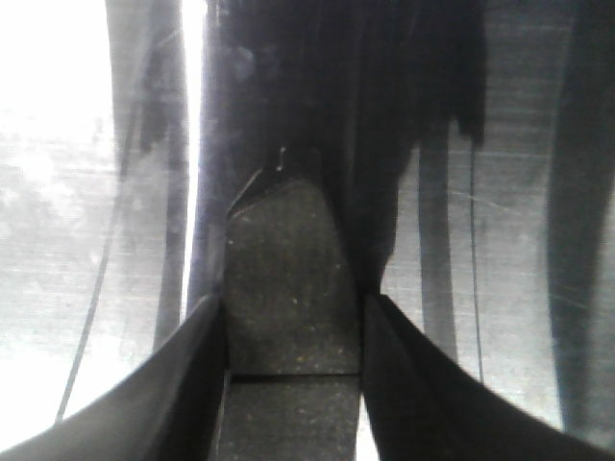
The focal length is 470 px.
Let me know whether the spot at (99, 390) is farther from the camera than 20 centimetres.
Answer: No
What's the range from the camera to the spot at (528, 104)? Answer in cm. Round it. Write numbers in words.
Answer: Twelve centimetres
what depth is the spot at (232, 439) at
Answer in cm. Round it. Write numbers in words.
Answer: Twelve centimetres
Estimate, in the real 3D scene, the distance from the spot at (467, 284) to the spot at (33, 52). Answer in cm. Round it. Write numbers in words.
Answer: Thirteen centimetres
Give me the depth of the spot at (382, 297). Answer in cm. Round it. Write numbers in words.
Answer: Twelve centimetres
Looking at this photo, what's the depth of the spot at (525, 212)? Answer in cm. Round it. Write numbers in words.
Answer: Thirteen centimetres
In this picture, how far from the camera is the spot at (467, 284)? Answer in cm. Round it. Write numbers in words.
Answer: Thirteen centimetres
